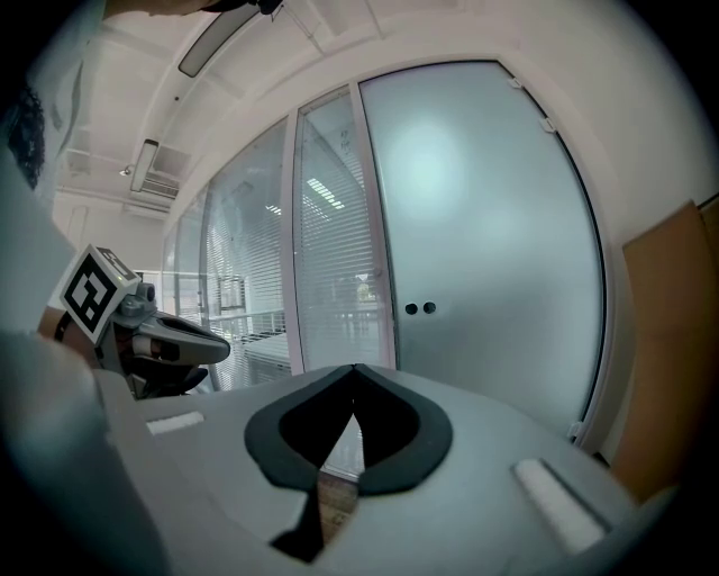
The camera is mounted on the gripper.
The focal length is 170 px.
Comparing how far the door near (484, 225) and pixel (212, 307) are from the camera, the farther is pixel (212, 307).
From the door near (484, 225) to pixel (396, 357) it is 54.5 cm.
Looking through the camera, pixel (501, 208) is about 44.6 cm away.
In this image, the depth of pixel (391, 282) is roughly 58.8 cm.
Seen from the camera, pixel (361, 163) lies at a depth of 61.6 cm.
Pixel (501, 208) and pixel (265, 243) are 103.3 cm apart.
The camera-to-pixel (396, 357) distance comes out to 56.2 cm.
